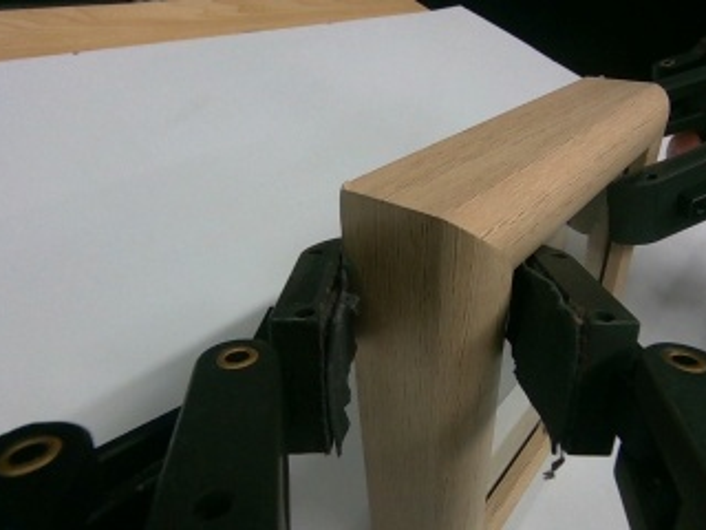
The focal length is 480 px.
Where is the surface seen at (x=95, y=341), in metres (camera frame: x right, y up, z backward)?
(-0.090, -0.027, -0.176)

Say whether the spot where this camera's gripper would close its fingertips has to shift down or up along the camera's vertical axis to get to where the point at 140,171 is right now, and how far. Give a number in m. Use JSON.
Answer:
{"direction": "up", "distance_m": 0.047}

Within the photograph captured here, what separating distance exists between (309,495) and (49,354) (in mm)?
100

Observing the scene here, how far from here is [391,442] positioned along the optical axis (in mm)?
99

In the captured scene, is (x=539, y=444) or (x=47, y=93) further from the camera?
(x=47, y=93)

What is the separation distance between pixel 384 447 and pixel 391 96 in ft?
0.971

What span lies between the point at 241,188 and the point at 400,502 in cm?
18.0

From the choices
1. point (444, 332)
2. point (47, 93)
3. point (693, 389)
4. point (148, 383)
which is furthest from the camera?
point (47, 93)

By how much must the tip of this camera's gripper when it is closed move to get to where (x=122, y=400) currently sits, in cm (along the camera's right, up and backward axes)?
(-9.4, -4.3, -5.3)

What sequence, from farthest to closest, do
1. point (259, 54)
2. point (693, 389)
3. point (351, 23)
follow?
point (351, 23), point (259, 54), point (693, 389)

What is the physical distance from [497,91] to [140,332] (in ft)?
1.122

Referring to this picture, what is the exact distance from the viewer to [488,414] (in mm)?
92

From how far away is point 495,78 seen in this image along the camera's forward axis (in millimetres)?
415

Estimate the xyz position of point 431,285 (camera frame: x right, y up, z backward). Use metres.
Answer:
(0.013, -0.003, -0.077)

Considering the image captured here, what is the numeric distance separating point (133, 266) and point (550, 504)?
0.186 meters

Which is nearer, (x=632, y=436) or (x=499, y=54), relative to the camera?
(x=632, y=436)

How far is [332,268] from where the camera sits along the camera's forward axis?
89 millimetres

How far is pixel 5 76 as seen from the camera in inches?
10.30

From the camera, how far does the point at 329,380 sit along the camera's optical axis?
0.248 ft

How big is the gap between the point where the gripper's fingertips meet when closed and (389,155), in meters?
0.198

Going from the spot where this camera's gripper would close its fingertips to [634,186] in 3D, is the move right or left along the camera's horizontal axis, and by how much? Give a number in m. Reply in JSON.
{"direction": "right", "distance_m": 0.065}

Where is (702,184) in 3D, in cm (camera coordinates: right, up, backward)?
(11.0, 2.5, -14.2)

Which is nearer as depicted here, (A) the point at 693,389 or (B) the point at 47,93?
(A) the point at 693,389

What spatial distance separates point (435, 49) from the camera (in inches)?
16.74

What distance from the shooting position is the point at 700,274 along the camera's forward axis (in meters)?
0.290

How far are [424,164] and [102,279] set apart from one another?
0.152 metres

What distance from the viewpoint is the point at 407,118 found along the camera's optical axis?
33.1cm
